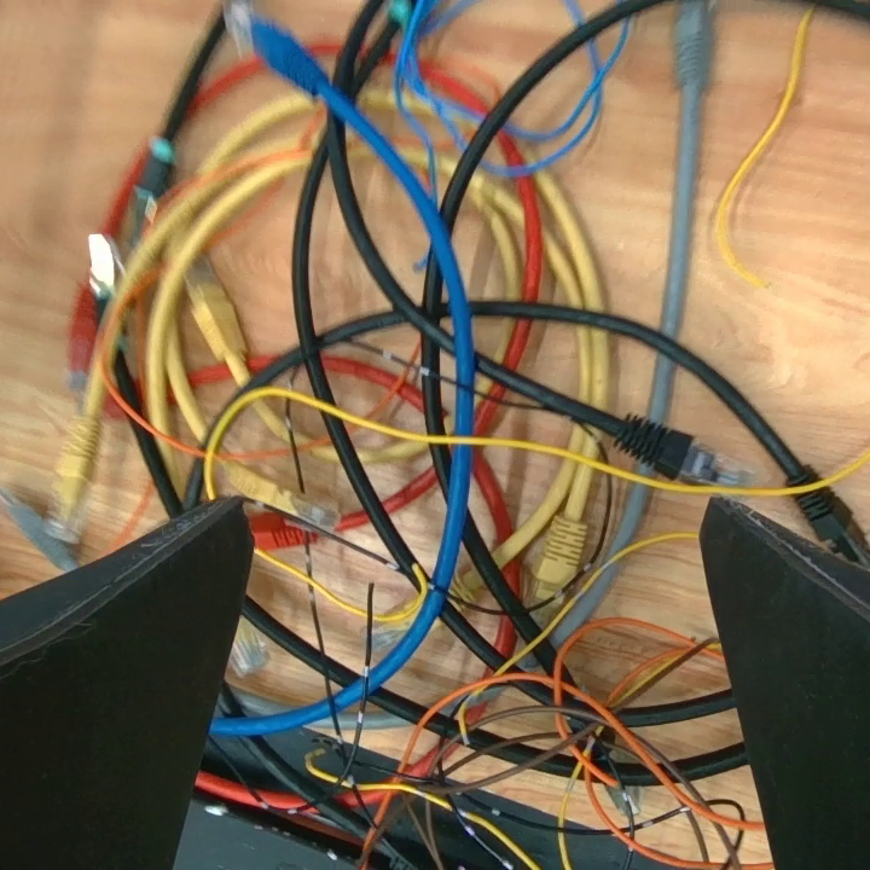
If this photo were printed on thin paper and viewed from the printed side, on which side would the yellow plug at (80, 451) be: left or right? Left
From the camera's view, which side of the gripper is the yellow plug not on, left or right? Right
